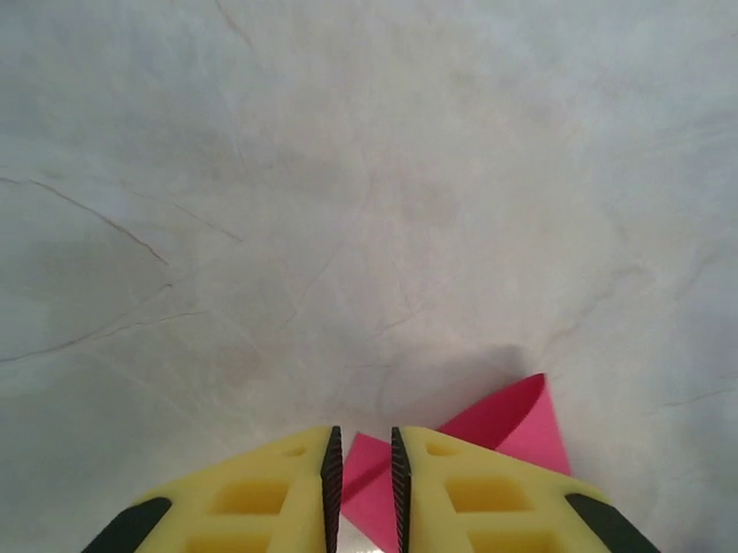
Say which is nearer to the lens: the spot at 93,90 or the spot at 667,250. Tell me briefly.
Answer: The spot at 93,90, it seems.
I need to know which of the spot at 61,455 and the spot at 540,364 is farther from the camera. Tell me briefly.
Answer: That's the spot at 540,364.
Please report the distance between the lens and the spot at 488,17. Measure in m. Tell me briefly.
Answer: Close to 0.139 m.
The spot at 667,250 and the spot at 333,535: distance in m? Tell me briefly.
Answer: roughly 0.178 m
Which is nearest the camera out of the spot at 333,535 and the spot at 338,158? Tell me briefly.
Answer: The spot at 333,535 is nearer.
how far between the spot at 540,364 and the spot at 338,158
Measure in m. Tell me briefly.
Answer: Roughly 0.096 m in a straight line.
